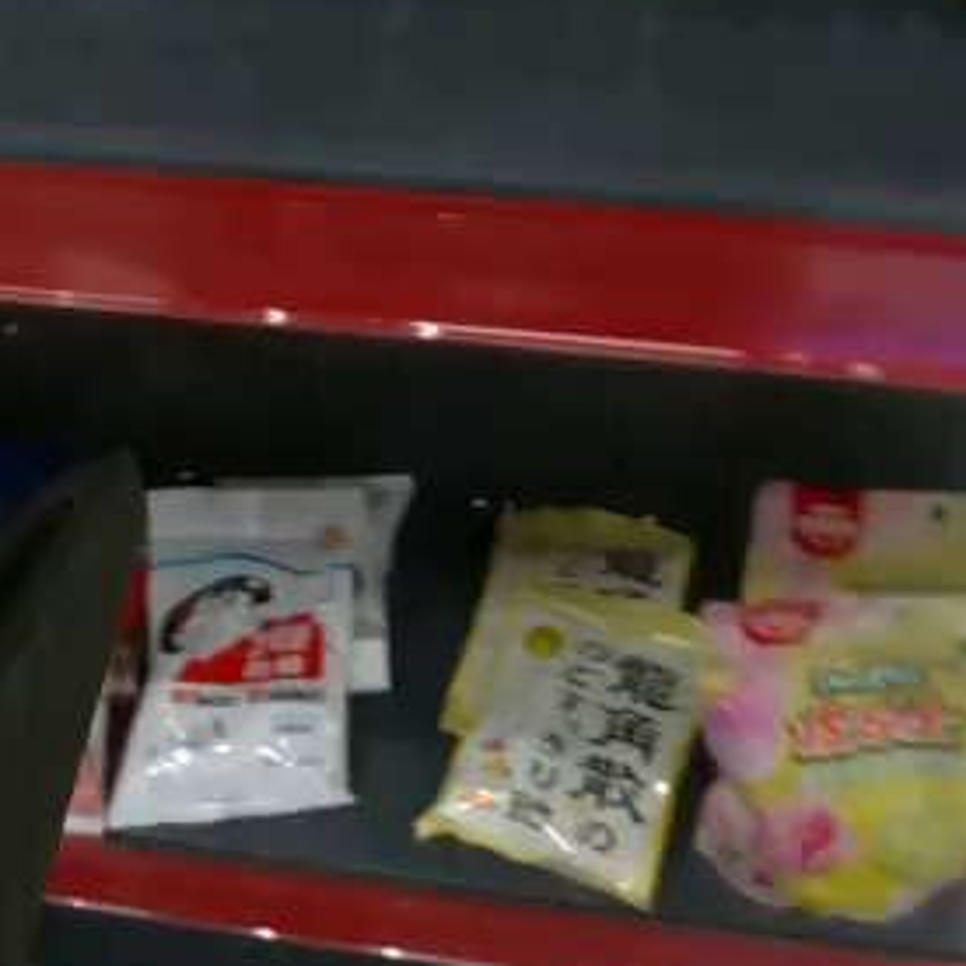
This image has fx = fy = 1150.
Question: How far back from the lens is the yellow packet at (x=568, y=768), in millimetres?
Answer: Maybe 649 millimetres.

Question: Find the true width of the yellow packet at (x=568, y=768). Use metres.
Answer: Somewhere near 0.123 metres.

